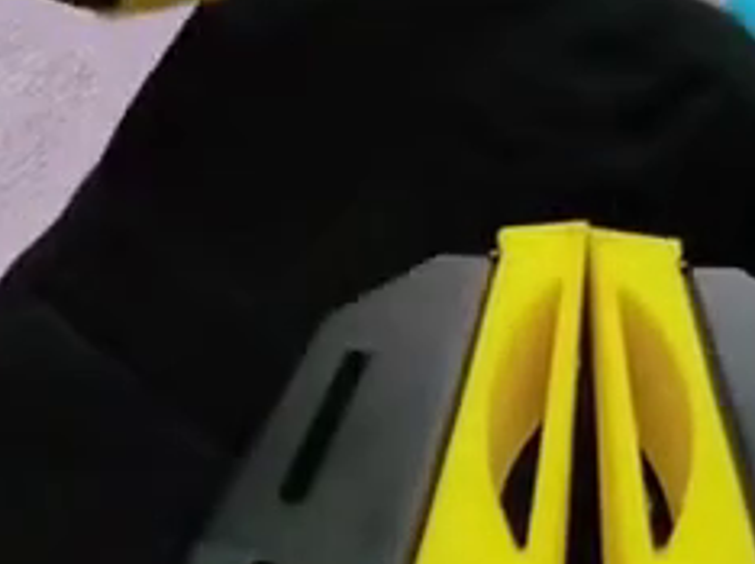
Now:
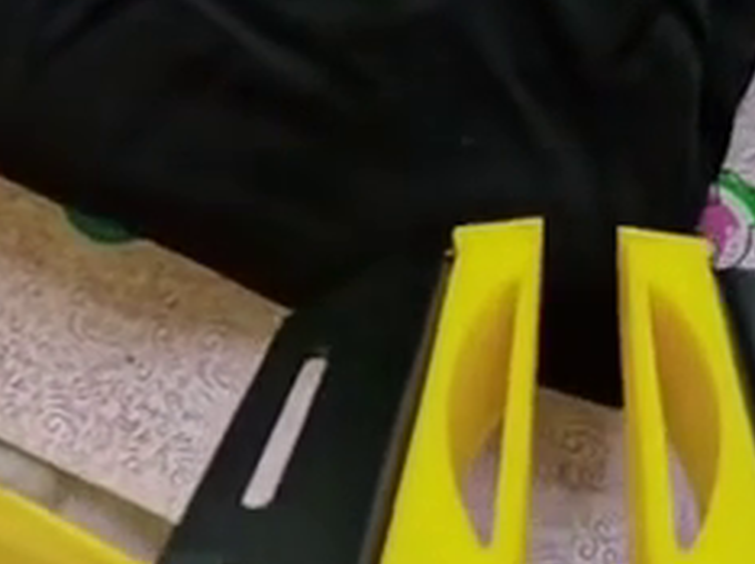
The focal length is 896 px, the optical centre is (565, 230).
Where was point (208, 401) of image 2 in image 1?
out of view
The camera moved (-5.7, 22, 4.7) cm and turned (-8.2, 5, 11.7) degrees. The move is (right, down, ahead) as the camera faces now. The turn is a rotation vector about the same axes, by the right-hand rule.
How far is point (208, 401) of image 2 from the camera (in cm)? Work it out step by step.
In image 1: out of view, so can't triangulate
Depth ≈ 24.5 cm
